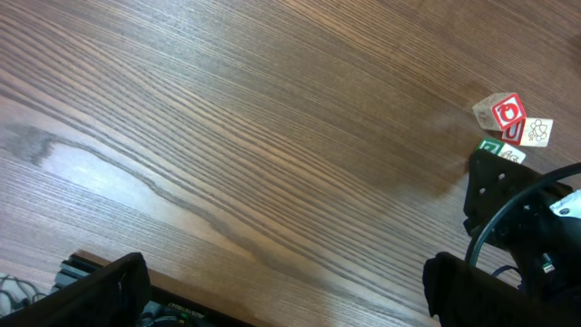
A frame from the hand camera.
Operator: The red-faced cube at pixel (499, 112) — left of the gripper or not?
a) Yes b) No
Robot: b
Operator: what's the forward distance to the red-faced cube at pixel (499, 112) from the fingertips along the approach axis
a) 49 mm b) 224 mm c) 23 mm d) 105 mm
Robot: b
